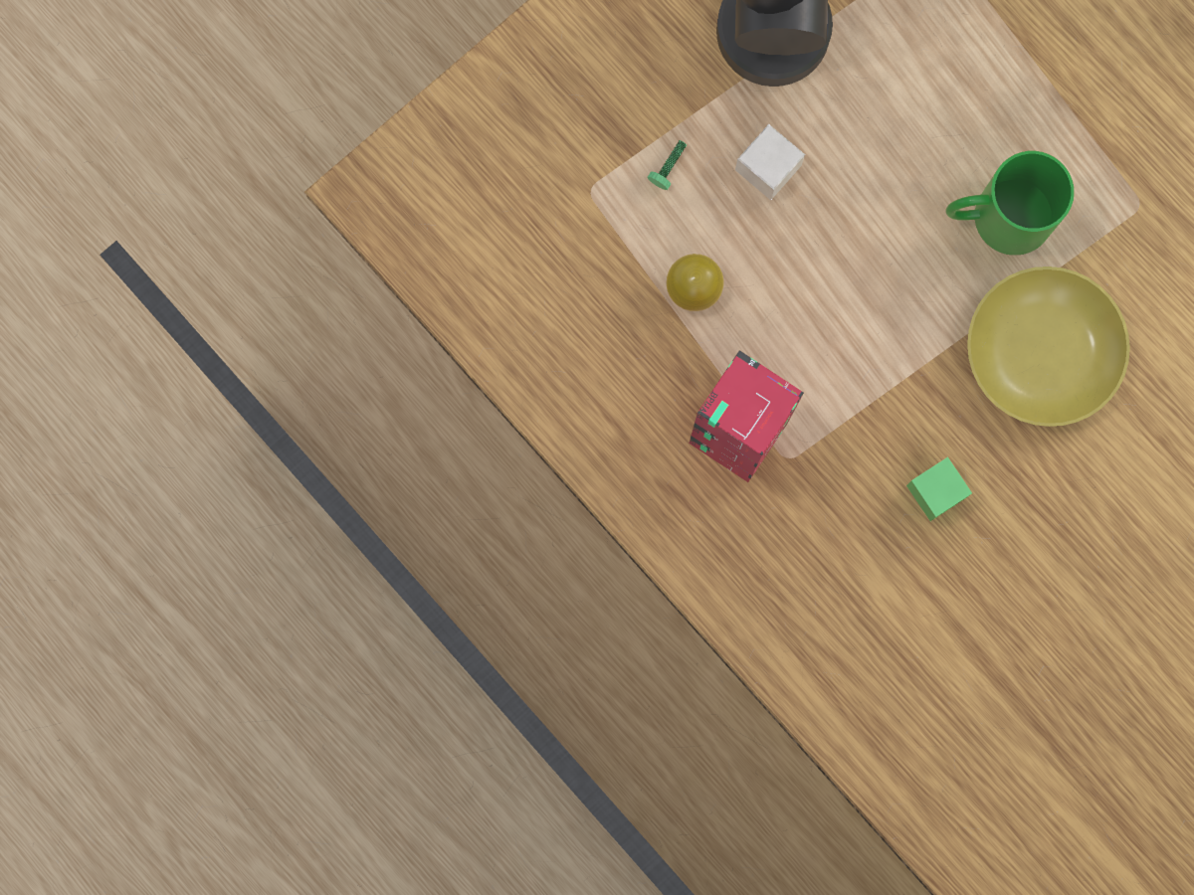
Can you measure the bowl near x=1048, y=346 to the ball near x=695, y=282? It's about 0.4m.
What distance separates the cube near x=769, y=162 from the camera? The camera is 2.5m from the cube near x=769, y=162.
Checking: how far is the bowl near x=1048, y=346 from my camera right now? Somewhere near 2.5m.
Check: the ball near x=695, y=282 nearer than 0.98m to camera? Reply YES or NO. NO
